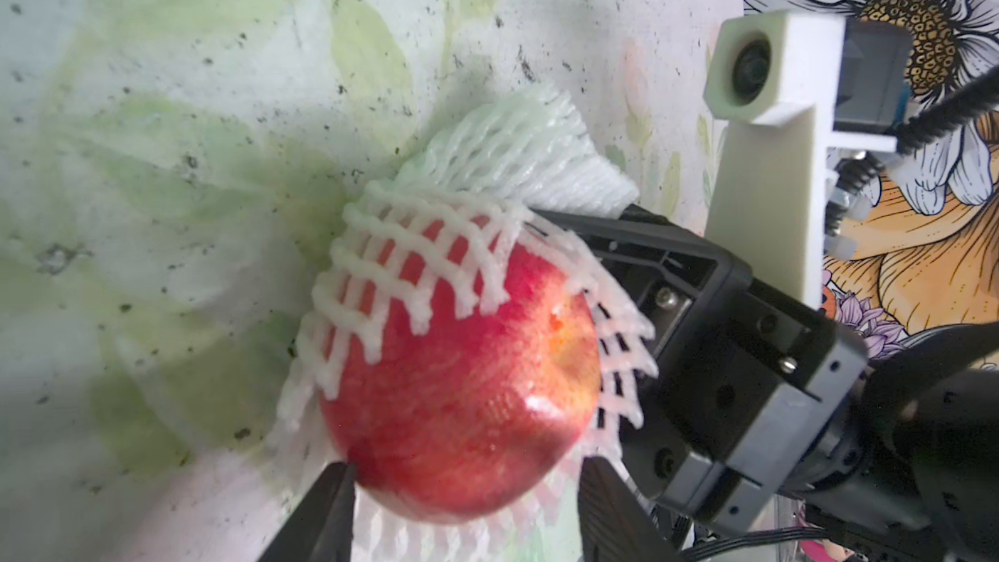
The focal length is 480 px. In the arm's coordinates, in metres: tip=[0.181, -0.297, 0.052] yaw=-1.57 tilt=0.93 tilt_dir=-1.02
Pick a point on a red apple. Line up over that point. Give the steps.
Red apple: at (455, 383)
Going straight down, the gripper lands at: (473, 488)
Offset right in the image ≈ -0.004 m
Offset up in the image ≈ 0.021 m
Image right, in the arm's axes = (cos(yaw), sin(yaw)) = (cos(-1.57), sin(-1.57)) = (0.001, -1.000)
Image up, in the arm's axes = (-sin(yaw), cos(yaw)) = (1.000, 0.001)
Move = offset right * image right + offset up * image up = -0.004 * (0.001, -1.000) + 0.021 * (1.000, 0.001) = (0.021, 0.004) m
Target = tip + move = (0.181, -0.297) + (0.021, 0.004) = (0.202, -0.293) m
Length of the move = sqrt(0.021^2 + 0.004^2) = 0.021 m
Lined up before moving (within 0.02 m)? 0.021 >= 0.02, so no
